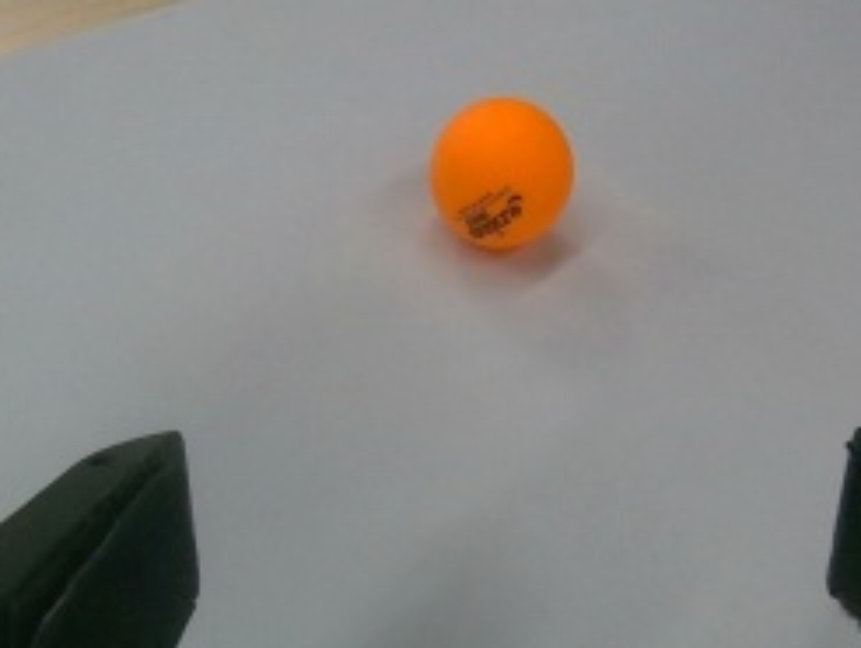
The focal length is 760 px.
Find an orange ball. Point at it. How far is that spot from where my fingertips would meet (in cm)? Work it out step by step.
Where the fingertips would meet: at (503, 471), depth: about 11.4 cm
Orange ball: at (502, 152), depth: about 19.5 cm
Ahead = object depth - fingertip depth = 19.5 - 11.4 = 8.1 cm
Right of the fingertips: about 0.7 cm
Down from the fingertips: about -7.6 cm
Total distance = sqrt(ahead^2 + right^2 + down^2) = sqrt(8.1^2 + 0.7^2 + (-7.6)^2) = 11.1 cm
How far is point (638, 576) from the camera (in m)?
0.165
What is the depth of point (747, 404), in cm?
19.5
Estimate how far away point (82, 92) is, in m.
0.257
